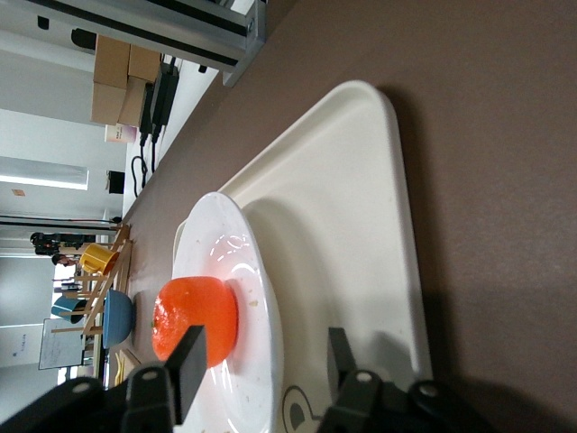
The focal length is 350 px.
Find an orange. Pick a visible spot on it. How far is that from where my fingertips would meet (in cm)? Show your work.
Where the fingertips would meet: at (267, 345), depth ≈ 16.4 cm
Orange: at (189, 301), depth ≈ 25.0 cm
Forward = object depth − fingertip depth = 25.0 − 16.4 = 8.6 cm
Right of the fingertips ≈ -6.2 cm
Down from the fingertips ≈ 0.0 cm
Total distance = √(forward² + right² + down²) = √(8.6² + (-6.2)² + 0.0²) = 10.6 cm
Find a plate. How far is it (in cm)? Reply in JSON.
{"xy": [237, 399], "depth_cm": 27.1}
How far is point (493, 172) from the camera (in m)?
0.119
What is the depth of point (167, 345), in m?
0.246
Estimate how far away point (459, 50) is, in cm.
13.4
